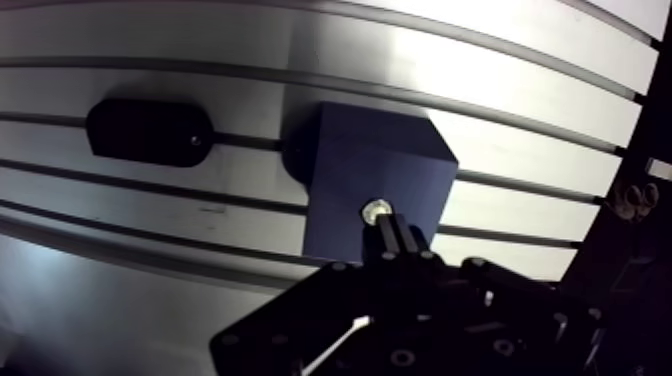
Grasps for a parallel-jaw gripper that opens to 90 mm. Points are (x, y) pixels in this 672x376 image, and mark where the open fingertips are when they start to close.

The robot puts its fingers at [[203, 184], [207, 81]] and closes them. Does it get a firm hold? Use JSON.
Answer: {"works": false, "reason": "slips"}

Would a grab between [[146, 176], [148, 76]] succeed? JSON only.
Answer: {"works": true}

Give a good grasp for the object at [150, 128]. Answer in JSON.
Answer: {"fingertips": [[147, 87], [150, 168]]}

